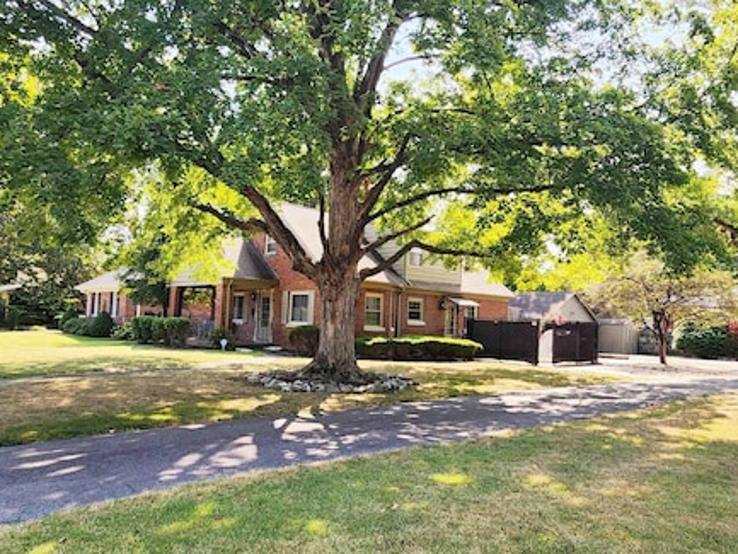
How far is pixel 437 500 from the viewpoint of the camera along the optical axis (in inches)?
204

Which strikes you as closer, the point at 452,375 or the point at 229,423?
the point at 229,423

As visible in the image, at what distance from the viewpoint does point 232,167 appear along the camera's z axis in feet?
29.4

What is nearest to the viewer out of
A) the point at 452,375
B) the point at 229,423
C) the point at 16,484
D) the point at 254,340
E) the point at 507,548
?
the point at 507,548

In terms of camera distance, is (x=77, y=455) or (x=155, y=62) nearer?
(x=77, y=455)

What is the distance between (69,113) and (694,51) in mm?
12367

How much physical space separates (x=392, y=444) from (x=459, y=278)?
21192 mm

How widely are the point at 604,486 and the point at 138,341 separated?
2611cm

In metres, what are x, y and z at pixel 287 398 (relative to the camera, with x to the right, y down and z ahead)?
(-1.58, 2.36, 11.95)

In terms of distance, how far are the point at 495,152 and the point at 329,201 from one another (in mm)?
5268

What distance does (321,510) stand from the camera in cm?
490

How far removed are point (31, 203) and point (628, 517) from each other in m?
9.21

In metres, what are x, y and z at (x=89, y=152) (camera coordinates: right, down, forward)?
(-4.23, -1.89, 9.61)

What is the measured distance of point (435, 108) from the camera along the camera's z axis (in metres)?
12.6

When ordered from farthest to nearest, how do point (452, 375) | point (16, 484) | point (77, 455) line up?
point (452, 375) → point (77, 455) → point (16, 484)

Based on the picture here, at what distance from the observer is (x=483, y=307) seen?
2996 cm

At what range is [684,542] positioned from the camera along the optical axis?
422 cm

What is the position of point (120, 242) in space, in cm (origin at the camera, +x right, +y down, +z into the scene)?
(-758, -104, 1922)

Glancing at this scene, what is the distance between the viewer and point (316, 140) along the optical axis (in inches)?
371

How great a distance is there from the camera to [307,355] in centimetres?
2239

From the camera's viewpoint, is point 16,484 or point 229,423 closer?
point 16,484

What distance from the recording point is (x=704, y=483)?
19.1ft

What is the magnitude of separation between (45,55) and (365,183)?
697 cm
